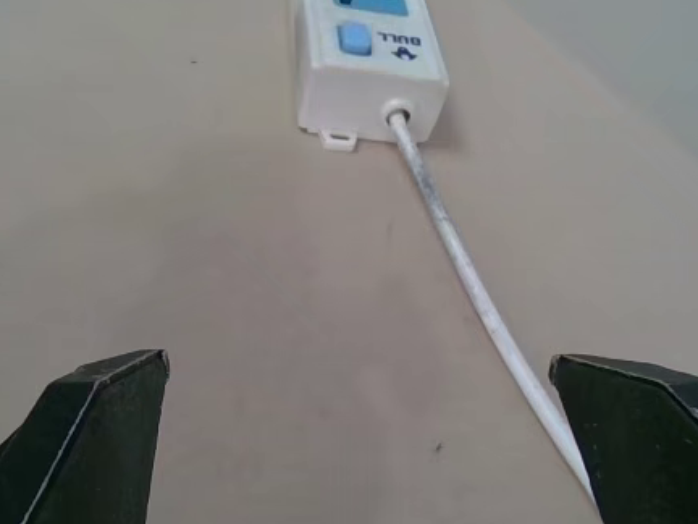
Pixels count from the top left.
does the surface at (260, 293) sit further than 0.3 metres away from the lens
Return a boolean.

false

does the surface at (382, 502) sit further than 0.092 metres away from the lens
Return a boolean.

true

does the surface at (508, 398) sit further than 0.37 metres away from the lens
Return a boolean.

false

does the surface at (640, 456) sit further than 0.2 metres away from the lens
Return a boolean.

false

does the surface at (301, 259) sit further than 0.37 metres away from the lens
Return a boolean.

false

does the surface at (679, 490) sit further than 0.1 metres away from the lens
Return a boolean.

false

